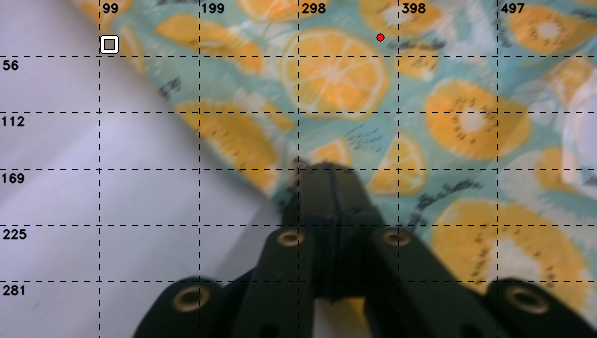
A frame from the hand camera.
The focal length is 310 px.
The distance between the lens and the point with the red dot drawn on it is 14.9 centimeters.
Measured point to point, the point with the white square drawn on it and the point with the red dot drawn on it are 12.6 centimeters apart.
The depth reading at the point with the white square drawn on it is 13.6 centimeters.
